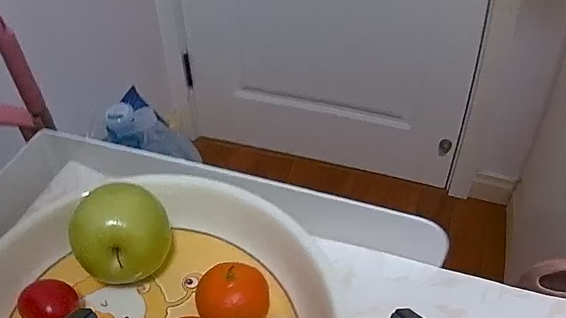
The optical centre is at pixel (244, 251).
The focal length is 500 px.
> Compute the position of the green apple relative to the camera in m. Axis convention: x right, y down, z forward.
[-0.060, 0.014, 0.240]
